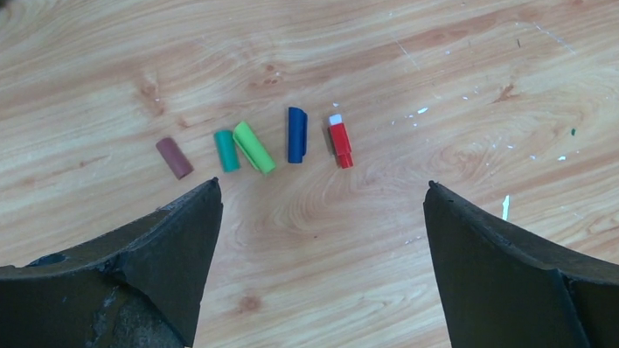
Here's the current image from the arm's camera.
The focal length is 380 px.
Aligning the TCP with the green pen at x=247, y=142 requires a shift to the left.
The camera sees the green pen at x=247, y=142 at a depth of 0.28 meters.
